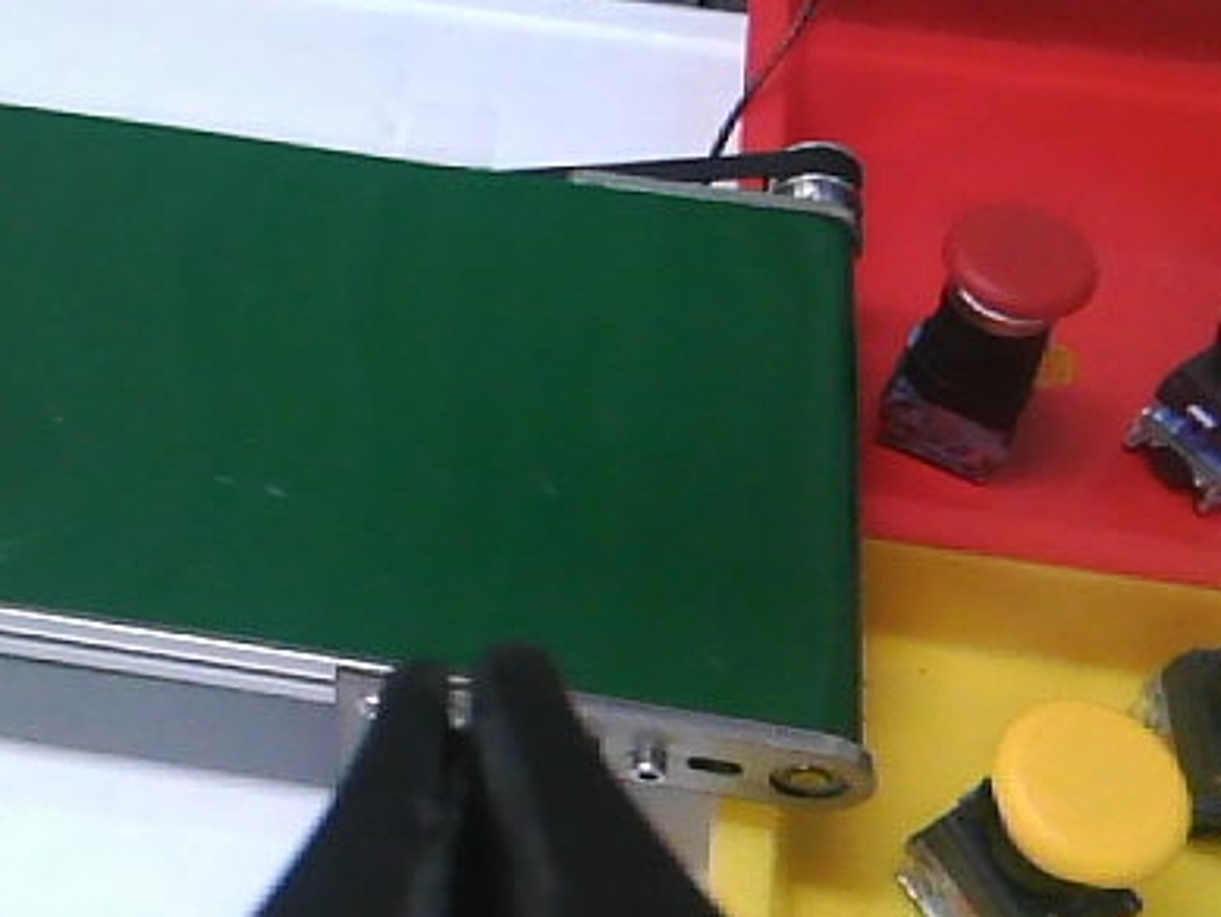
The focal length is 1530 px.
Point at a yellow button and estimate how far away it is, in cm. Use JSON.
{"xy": [1087, 786], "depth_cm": 30.1}
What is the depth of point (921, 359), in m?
0.421
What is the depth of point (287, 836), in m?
0.373
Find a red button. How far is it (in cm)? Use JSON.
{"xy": [1018, 259], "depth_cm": 38.7}
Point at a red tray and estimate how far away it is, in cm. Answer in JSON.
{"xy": [1194, 108], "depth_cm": 53.6}
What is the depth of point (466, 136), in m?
0.523
